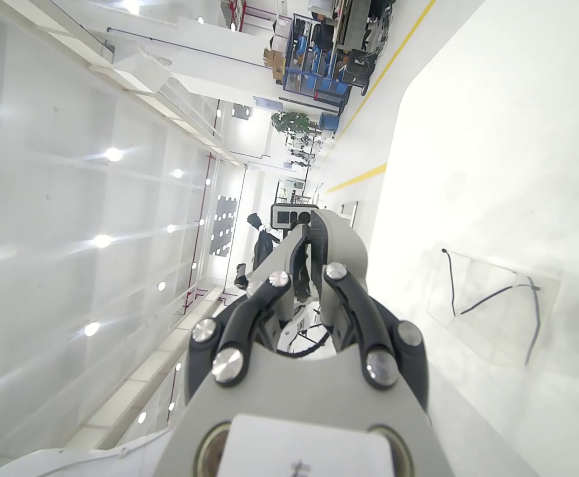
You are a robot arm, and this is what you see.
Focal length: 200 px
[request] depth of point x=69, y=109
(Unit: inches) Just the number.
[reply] 142.5
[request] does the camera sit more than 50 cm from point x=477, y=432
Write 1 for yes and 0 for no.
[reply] 0
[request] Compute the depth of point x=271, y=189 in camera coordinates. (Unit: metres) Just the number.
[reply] 7.416
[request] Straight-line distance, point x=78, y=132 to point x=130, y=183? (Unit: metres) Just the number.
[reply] 1.188
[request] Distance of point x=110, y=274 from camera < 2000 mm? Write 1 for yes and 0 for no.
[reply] 0
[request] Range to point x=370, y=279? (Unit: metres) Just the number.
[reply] 0.544
